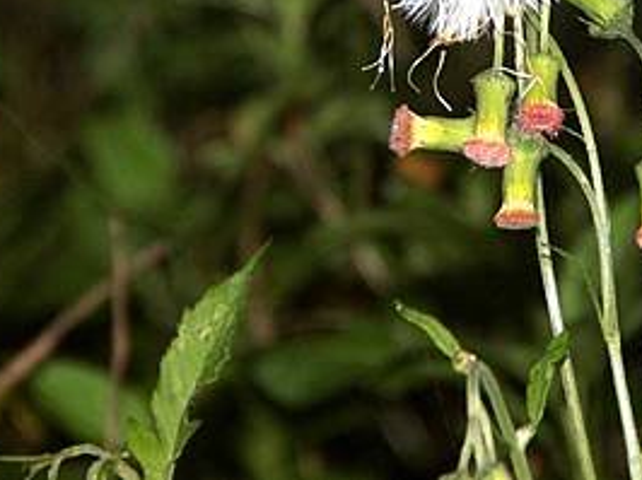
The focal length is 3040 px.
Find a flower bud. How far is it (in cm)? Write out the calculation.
Position in the image: (491, 119)
Edges: (486, 167), (493, 68)
Apparent span = √((493 - 486)² + (167 - 68)²) = 99 px
Real span ≈ 1.2 cm
Distance from the camera = focal length × real span / apparent span = 3040 × 1.2 / 99 = 36.8 cm
